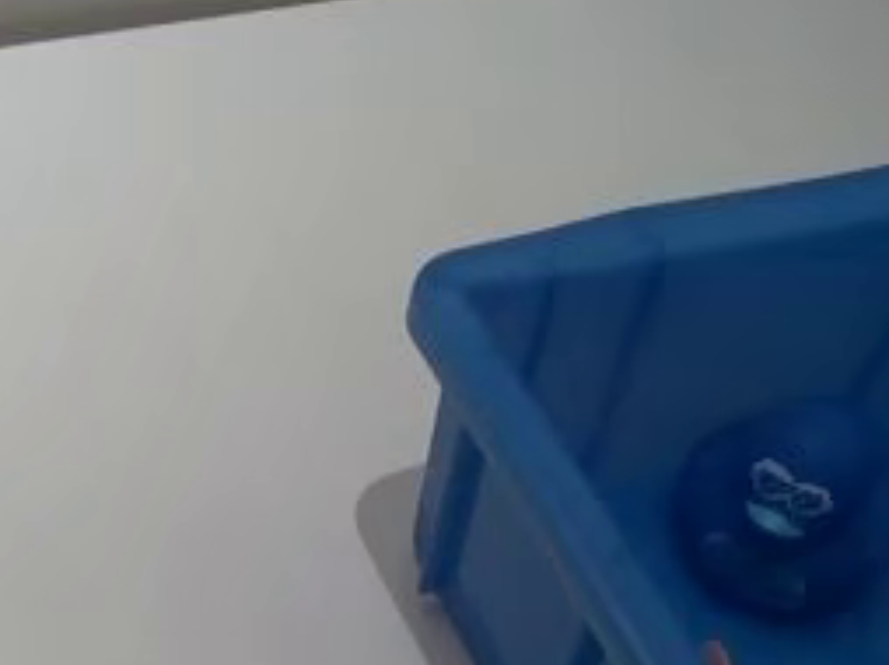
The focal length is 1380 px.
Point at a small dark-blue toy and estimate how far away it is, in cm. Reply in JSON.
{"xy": [785, 505], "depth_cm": 27.0}
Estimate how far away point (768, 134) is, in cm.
42.1
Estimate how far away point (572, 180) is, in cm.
39.2
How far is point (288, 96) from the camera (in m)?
0.401
